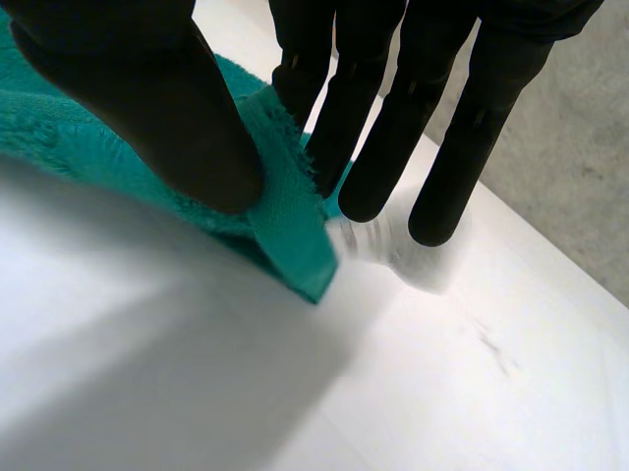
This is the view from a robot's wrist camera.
Point (x=310, y=444) or point (x=384, y=399): which one is nearer the camera? Answer in JSON.
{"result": "point (x=310, y=444)"}
Tell me if point (x=298, y=292) is nearer to the camera than 10 cm. Answer in JSON.
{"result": false}
Along the viewing direction, how far away is point (x=588, y=392)? Answer in cm. Round it. Answer in JSON.
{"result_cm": 31}
7 cm — is point (x=466, y=180) closer than that to the camera? Answer in JSON.
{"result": false}
Is point (x=389, y=303) nearer the camera than point (x=152, y=246), or is it the reverse? Answer in JSON.
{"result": "point (x=152, y=246)"}
